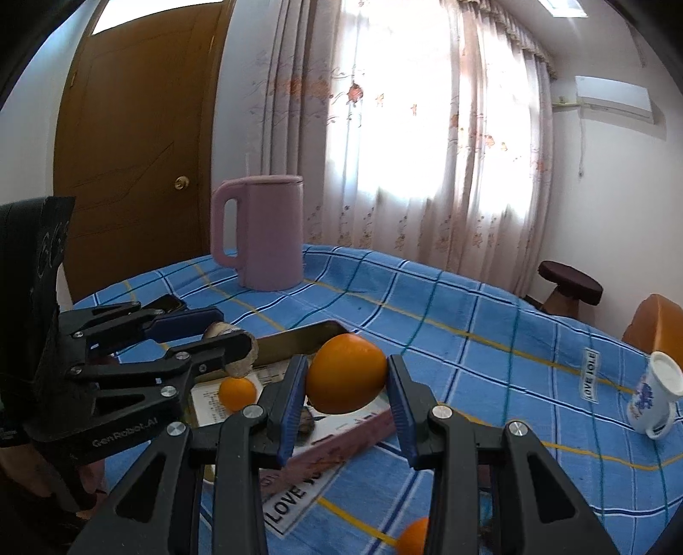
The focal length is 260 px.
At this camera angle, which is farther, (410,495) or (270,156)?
(270,156)

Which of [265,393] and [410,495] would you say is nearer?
[265,393]

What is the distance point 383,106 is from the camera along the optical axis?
0.983 m

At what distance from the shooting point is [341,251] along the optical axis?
1.823 ft

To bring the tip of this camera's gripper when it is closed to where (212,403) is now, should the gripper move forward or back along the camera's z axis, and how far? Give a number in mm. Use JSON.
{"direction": "forward", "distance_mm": 104}

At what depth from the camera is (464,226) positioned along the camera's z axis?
1.438 metres

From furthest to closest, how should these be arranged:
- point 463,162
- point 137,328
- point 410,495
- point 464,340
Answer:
point 463,162 → point 464,340 → point 410,495 → point 137,328

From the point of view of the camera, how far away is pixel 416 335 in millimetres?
380

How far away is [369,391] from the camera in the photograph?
0.106 metres

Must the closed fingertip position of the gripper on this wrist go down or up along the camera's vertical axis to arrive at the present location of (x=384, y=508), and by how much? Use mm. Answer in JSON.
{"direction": "down", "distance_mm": 132}

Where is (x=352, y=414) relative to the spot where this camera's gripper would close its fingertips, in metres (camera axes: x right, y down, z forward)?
(0.007, 0.085, 0.115)

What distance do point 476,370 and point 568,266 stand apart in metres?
2.211

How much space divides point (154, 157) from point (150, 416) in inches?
44.93

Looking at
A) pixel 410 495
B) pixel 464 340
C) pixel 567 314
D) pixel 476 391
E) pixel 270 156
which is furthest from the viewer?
pixel 567 314

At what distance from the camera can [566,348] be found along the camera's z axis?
0.960 feet

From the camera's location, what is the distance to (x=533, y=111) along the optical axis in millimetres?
1293

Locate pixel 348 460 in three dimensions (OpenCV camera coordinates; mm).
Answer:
(4, 146, 198)

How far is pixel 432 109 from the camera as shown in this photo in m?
1.053

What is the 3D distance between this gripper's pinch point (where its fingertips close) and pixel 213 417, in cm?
18.1

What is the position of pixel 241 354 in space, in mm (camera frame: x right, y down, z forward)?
(-62, 36, 146)

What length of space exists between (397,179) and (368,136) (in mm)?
277

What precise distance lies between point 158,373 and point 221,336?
47 mm

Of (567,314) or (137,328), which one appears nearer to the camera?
(137,328)

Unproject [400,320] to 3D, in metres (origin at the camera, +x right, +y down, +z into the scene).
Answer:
(0.090, 0.043, 0.414)

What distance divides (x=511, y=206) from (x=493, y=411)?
1.968m

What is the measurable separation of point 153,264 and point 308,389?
1159 millimetres

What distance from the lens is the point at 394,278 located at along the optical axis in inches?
18.57
